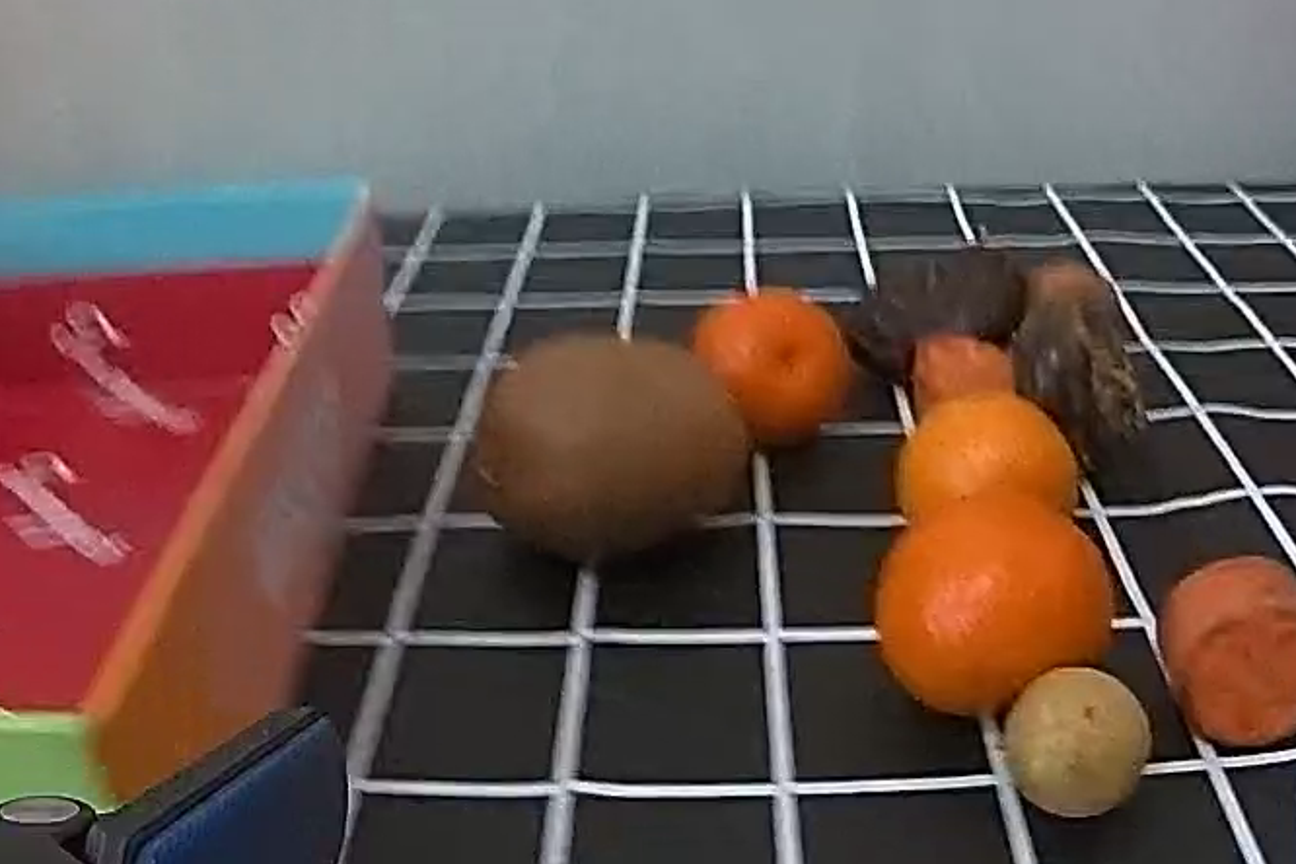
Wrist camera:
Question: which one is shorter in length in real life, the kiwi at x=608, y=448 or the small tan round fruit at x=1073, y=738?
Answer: the small tan round fruit

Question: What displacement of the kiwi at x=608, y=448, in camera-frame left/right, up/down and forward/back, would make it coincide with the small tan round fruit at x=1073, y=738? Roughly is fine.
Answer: 3 inches right; 2 inches down; 3 inches back

